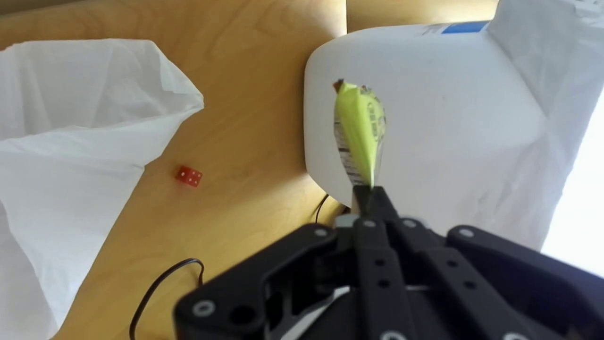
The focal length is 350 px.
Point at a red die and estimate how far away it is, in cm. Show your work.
Position in the image: (189, 176)
Opposite edges: (177, 171), (199, 181)
Apparent span = sqrt((199 - 177)**2 + (181 - 171)**2) = 24 px
Physical span ~ 2.2 cm
Depth = focal length * physical span / apparent span = 350 * 2.2 / 24 = 32.1 cm
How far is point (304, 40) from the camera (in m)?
0.42
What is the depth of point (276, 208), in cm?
46.5
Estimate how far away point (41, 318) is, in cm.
23.5
